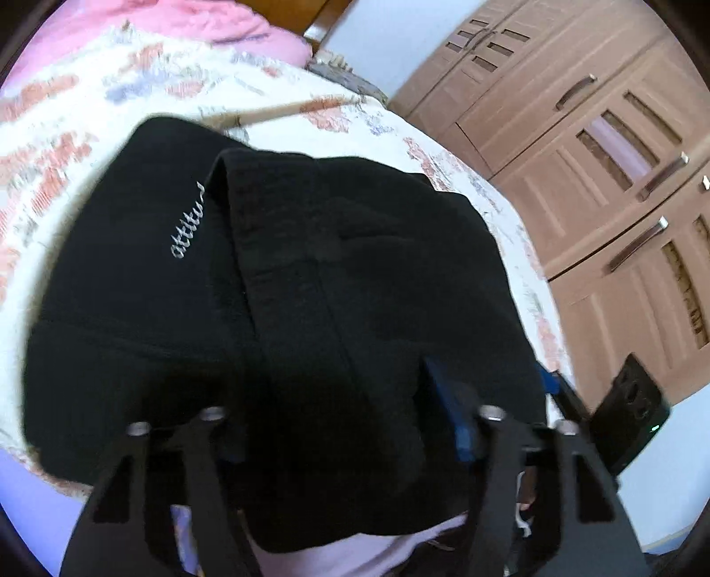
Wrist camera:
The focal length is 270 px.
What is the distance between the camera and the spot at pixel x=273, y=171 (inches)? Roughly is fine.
About 5 inches
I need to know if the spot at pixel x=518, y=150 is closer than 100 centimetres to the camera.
Yes
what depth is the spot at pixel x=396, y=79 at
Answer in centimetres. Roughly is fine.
About 137 centimetres
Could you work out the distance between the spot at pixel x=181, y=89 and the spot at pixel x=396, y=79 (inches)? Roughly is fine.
About 68 inches
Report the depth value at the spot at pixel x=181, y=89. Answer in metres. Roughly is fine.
About 0.19 metres
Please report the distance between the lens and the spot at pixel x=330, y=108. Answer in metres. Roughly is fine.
About 0.32 metres
